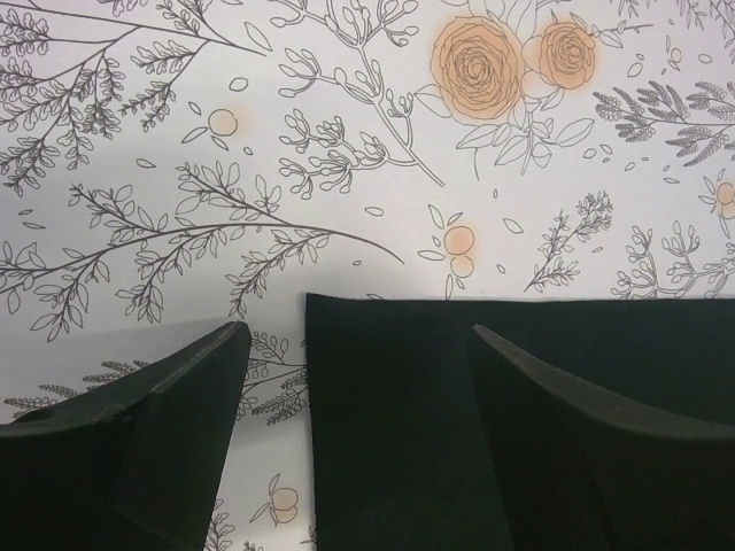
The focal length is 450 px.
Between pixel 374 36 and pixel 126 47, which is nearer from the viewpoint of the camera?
pixel 126 47

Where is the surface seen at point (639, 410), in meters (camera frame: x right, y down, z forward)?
(0.050, 0.023, 0.079)

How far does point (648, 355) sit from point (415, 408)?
113 mm

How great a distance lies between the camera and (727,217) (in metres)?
0.208

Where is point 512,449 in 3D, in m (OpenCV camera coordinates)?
(0.036, 0.040, 0.105)

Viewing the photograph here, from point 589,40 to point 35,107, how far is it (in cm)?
20.1

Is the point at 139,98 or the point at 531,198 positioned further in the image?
the point at 531,198

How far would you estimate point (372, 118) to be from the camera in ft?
0.522

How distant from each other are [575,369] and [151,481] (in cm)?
16.8

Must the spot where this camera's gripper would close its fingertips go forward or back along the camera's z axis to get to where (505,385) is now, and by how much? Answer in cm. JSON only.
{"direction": "back", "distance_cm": 3.9}

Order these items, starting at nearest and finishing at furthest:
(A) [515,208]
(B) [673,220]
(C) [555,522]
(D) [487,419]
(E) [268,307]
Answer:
(C) [555,522] < (D) [487,419] < (E) [268,307] < (A) [515,208] < (B) [673,220]

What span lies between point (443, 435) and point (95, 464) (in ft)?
0.443

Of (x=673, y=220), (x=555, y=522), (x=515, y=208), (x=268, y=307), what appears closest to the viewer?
(x=555, y=522)

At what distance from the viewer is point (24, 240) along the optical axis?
13.4 cm

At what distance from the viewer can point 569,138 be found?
0.596 ft

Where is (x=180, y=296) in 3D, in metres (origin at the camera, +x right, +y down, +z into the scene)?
(-0.058, 0.006, 0.147)

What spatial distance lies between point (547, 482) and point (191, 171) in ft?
0.429

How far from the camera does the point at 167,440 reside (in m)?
0.090

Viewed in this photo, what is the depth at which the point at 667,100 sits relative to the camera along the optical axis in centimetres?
19.3

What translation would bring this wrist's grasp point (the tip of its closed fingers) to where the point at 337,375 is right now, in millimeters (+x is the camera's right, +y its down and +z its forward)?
(-6, 17, 13)

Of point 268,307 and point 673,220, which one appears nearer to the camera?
point 268,307

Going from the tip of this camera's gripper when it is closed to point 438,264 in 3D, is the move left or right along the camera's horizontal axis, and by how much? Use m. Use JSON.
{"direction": "right", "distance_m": 0.031}

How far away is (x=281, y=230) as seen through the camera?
154 mm

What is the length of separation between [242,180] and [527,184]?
109 mm

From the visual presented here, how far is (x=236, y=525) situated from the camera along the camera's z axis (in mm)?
157

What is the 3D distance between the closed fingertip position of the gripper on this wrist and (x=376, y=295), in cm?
2.1

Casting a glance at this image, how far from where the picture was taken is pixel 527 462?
0.315 ft
